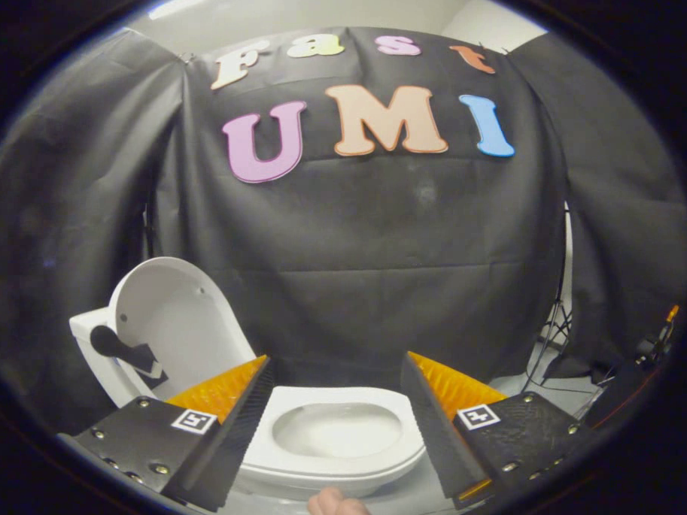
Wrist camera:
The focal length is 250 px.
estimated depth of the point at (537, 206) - 26.2 in.
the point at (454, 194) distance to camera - 28.1 in.
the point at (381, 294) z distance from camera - 30.0 in.
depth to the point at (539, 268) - 27.5 in.
